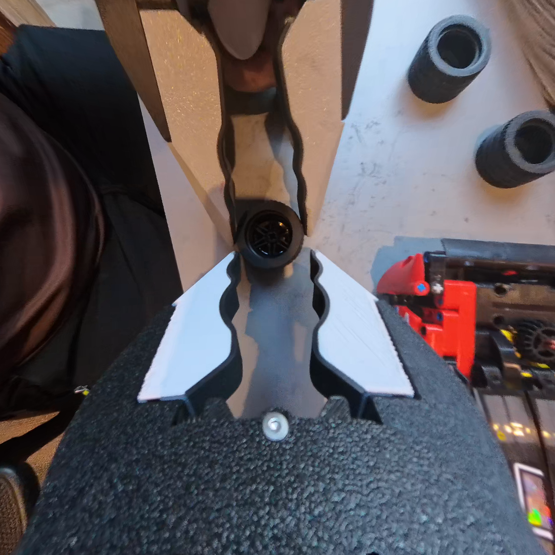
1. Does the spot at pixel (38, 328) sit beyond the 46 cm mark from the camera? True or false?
False.
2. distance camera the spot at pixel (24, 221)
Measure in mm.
The spot at pixel (24, 221) sits about 195 mm away.
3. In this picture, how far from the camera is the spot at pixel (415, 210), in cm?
I'd say 17.0 cm.
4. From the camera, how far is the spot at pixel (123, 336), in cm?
Roughly 25.4 cm from the viewpoint.
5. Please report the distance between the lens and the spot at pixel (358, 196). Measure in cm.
The camera is 17.0 cm from the spot at pixel (358, 196).
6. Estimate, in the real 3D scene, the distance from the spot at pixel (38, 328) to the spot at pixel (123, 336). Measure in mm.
roughly 68 mm
